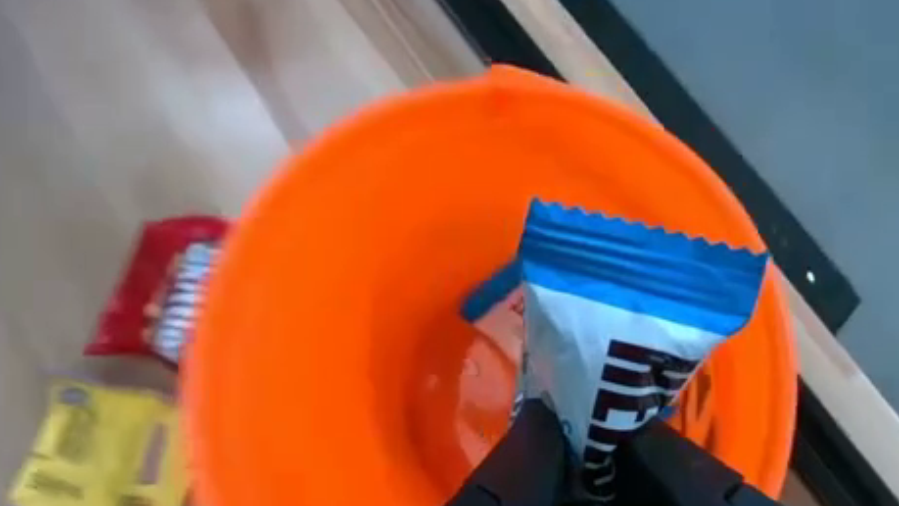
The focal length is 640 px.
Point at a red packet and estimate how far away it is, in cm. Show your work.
Location: (151, 310)
Edges: (131, 354), (185, 217)
Size in the image = √((185 − 131)² + (354 − 217)²) = 147 px
Actual size ≈ 6.5 cm
Depth = focal length × actual size / size in the image = 640 × 6.5 / 147 = 28.3 cm
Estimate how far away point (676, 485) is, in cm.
7.4
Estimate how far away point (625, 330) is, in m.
0.08
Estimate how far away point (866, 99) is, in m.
1.13
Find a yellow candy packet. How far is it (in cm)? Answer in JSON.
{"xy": [98, 489], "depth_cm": 26.7}
